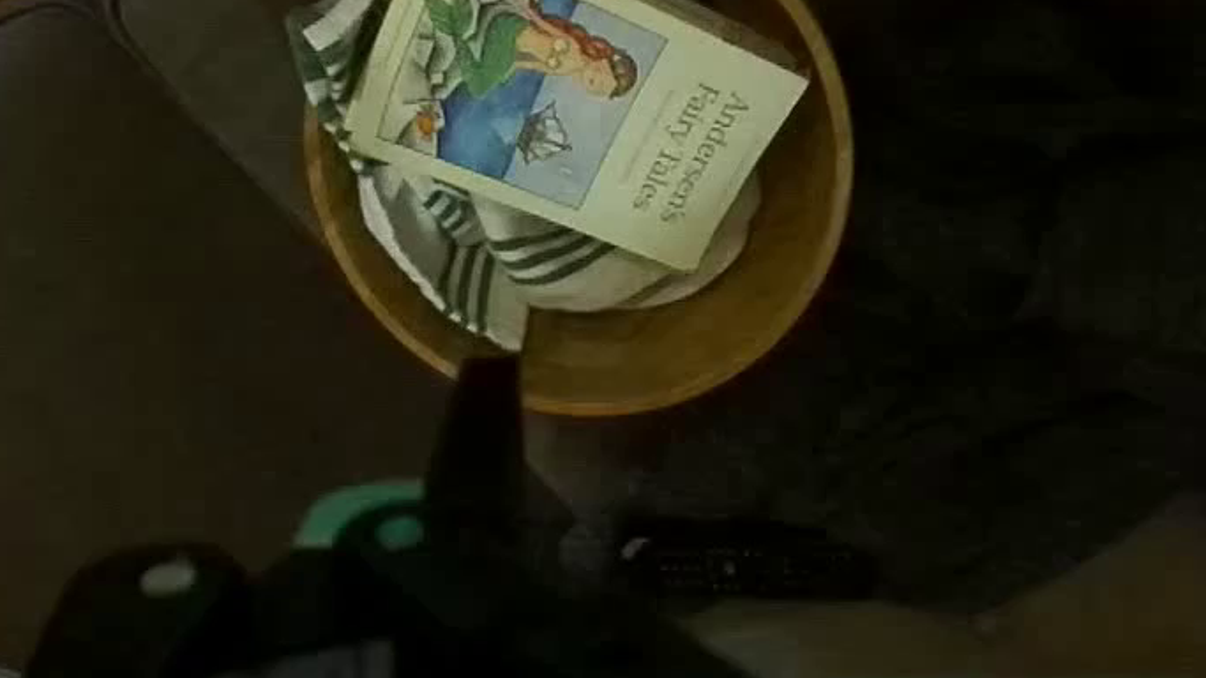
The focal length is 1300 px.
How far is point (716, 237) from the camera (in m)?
0.716
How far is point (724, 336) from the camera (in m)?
0.701
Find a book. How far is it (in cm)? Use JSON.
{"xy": [576, 82], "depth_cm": 63.5}
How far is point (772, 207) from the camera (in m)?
0.706
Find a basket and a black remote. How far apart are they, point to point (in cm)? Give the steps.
Basket: pixel (834, 161), depth ≈ 63.2 cm
Black remote: pixel (744, 564), depth ≈ 87.1 cm
Difference in the image plane ≈ 25.8 cm
Depth difference = 87.1 - 63.2 = 23.9 cm
Distance = √(difference in the image plane² + depth difference²) = √(25.8² + 23.9²) = 35.2 cm
